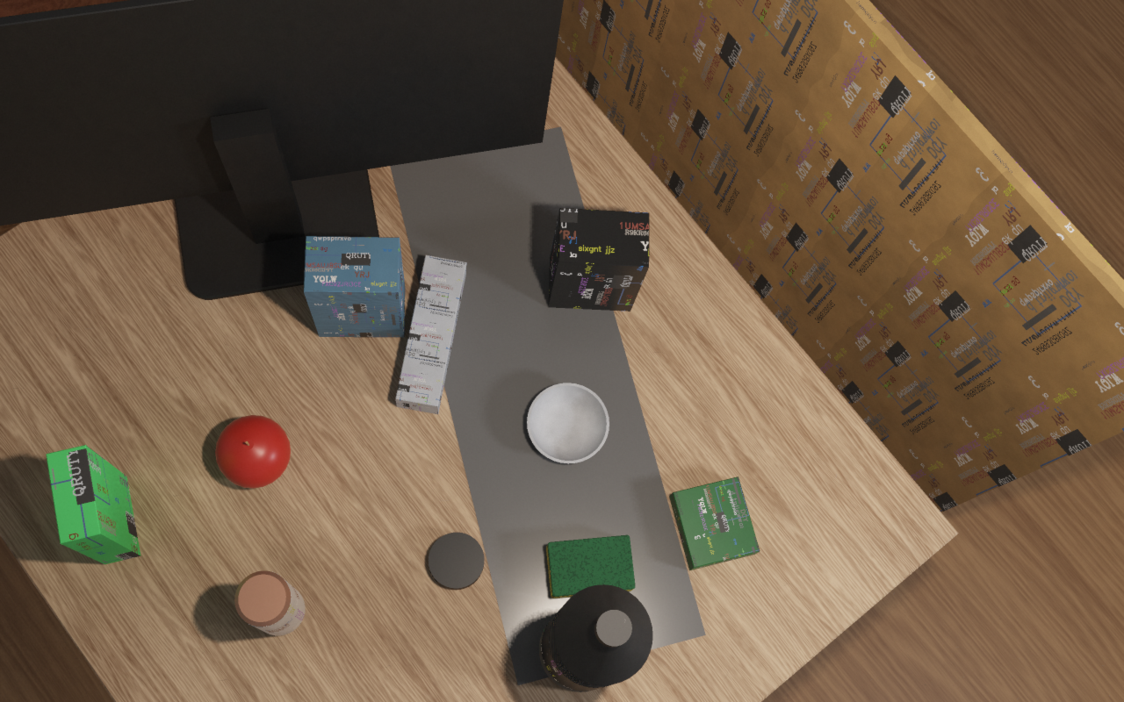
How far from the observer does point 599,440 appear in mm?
1440

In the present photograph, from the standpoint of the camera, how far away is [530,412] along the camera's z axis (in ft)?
4.71

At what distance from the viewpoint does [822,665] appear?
2.14 m

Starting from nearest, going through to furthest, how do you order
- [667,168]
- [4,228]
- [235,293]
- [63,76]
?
[63,76], [235,293], [4,228], [667,168]

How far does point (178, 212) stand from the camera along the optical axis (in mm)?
1483

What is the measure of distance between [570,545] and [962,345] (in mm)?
514

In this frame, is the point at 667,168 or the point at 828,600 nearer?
the point at 828,600

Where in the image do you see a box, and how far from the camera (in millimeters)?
(355, 286), 1318 millimeters

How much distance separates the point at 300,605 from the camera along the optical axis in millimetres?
1338

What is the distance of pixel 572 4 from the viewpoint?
6.024 ft

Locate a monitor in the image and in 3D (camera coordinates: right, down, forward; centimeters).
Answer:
(259,114), at (-28.4, -22.2, 123.2)

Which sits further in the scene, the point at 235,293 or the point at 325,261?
the point at 235,293

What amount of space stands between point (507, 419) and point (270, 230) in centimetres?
33.5

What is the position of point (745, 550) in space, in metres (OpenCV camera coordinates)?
(0.197, 0.214, 1.409)

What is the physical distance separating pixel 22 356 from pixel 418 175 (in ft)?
1.58

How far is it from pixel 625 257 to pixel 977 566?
115.4cm

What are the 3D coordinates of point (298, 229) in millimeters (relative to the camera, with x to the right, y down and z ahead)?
(-294, -136, 1464)

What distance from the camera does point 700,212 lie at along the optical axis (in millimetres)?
1910

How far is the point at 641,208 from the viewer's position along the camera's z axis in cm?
153.9
